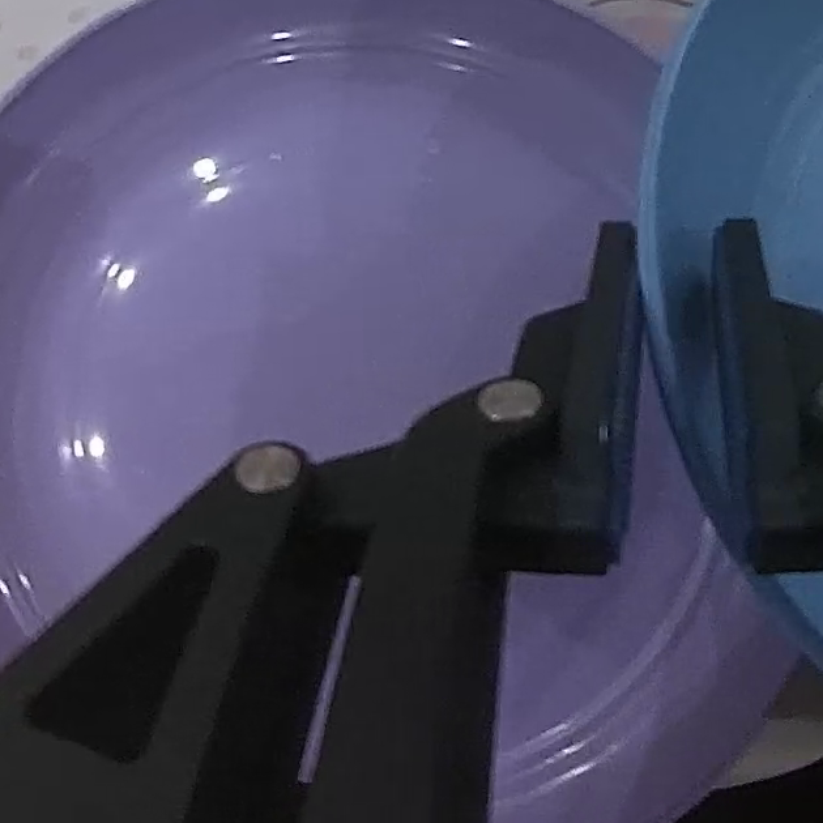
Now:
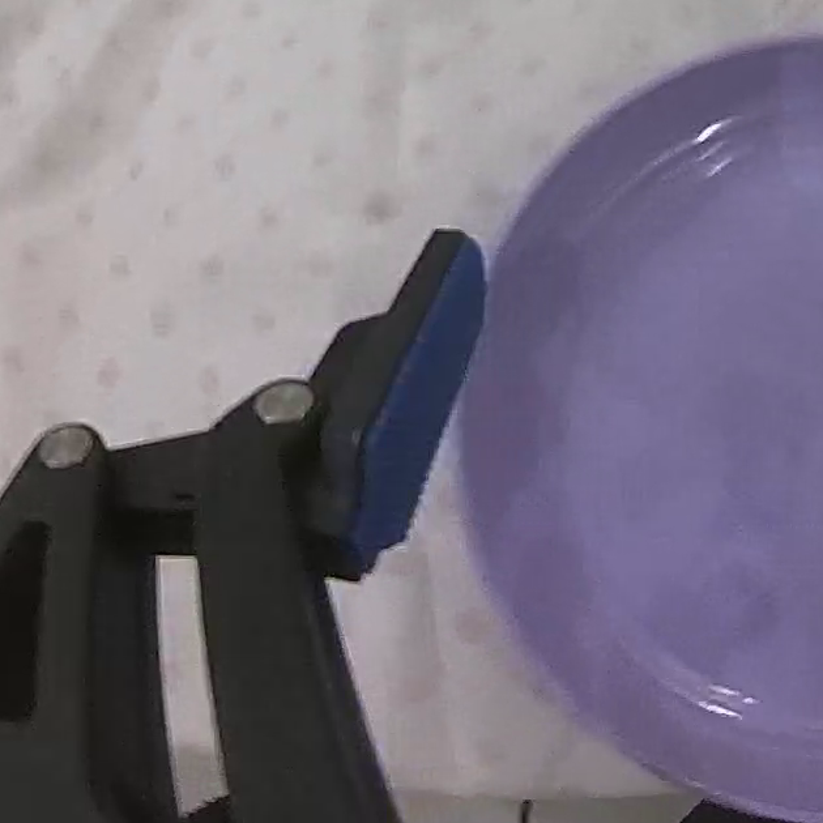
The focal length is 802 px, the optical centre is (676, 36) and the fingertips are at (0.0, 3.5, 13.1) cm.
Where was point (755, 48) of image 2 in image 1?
out of view
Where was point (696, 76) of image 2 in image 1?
[156, 8]
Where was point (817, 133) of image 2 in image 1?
[295, 66]
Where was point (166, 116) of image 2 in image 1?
out of view
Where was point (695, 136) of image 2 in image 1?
[160, 71]
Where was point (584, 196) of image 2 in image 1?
[39, 137]
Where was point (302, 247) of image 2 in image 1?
out of view
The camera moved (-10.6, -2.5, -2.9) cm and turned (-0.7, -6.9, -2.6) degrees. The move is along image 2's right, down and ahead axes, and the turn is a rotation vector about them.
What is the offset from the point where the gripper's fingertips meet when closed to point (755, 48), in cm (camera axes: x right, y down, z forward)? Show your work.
Same point in image 1: out of view, so can't triangulate
Depth: about 21.1 cm
Right of the camera = (x - centre x) * depth / focal length = (755 - 676) * 21.1 / 802 = 2.1 cm
Down from the camera = (y - centre y) * depth / focal length = (48 - 36) * 21.1 / 802 = 0.3 cm
From the fingertips = (right, down, depth) - fingertips = (2.1, 0.3, 21.1) - (0.0, 3.5, 13.1) = (2.1, -3.2, 8.0) cm
Between the fingers? no
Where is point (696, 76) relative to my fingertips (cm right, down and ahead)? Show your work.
Same point in image 1: (156, 8)
Lens distortion: too large to triangulate
Depth: about 20.5 cm
Right of the camera = (x - centre x) * depth / focal length = (696 - 676) * 20.5 / 802 = 0.5 cm
Down from the camera = (y - centre y) * depth / focal length = (76 - 36) * 20.5 / 802 = 1.0 cm
From the fingertips = (right, down, depth) - fingertips = (0.5, 1.0, 20.5) - (0.0, 3.5, 13.1) = (0.5, -2.5, 7.4) cm
Between the fingers? no
